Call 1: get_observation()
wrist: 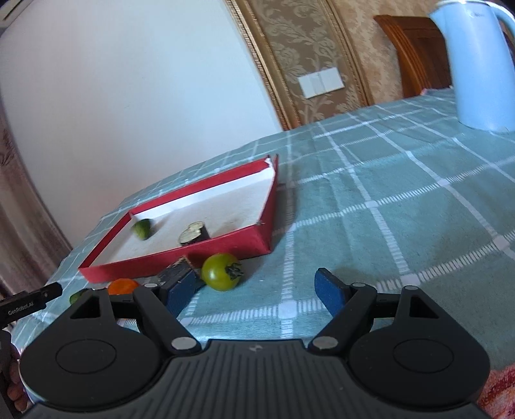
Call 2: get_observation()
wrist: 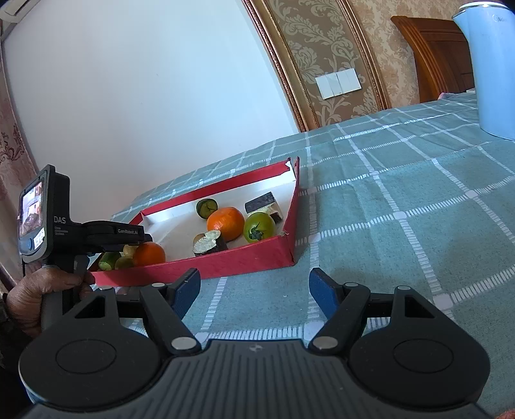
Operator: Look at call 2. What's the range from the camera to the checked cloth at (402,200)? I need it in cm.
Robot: It's 21.3 centimeters away.
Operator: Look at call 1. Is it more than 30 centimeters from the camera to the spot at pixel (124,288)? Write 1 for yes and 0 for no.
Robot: 0
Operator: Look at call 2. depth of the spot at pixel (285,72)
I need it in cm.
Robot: Around 72.2 centimeters.
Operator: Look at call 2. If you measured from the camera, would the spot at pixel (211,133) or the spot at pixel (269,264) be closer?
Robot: The spot at pixel (269,264) sits closer.
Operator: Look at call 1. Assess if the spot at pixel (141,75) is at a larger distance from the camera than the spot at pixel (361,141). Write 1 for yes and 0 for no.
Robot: 1
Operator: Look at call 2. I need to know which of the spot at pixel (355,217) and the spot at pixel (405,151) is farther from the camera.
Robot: Looks like the spot at pixel (405,151).
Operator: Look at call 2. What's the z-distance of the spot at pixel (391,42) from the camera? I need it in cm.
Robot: 71.4 centimeters or so.
